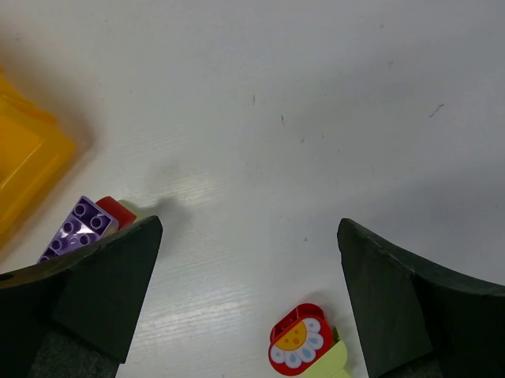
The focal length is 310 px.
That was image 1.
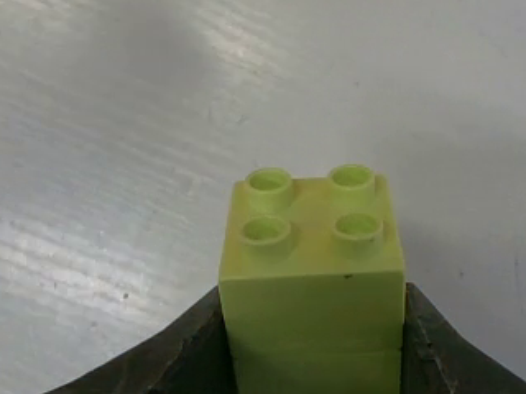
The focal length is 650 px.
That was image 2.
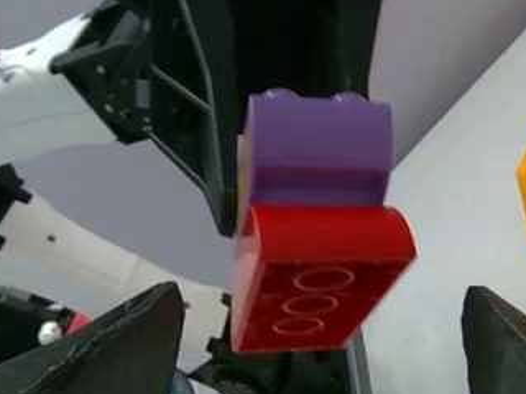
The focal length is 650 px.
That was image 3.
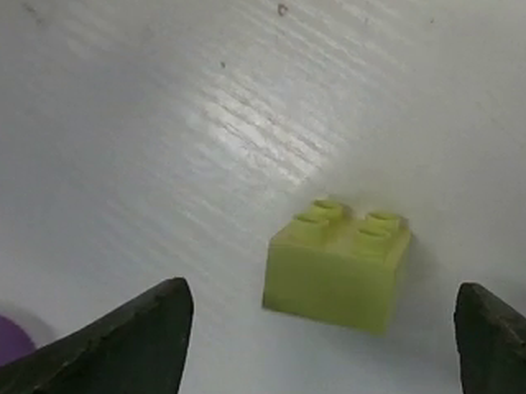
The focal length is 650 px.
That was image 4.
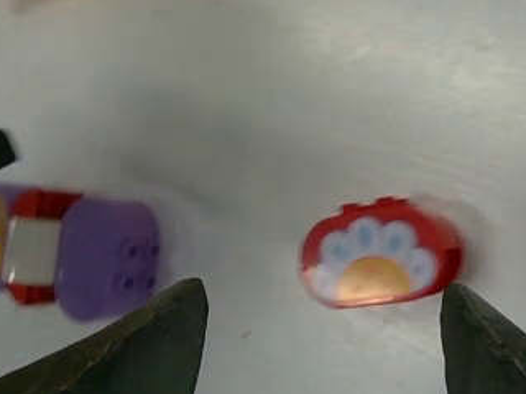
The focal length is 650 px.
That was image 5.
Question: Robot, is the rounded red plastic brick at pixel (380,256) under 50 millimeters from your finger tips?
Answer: No.

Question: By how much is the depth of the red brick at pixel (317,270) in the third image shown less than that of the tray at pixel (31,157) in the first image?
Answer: 160 millimeters.

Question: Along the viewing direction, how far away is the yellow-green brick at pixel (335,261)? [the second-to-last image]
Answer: About 155 millimeters.

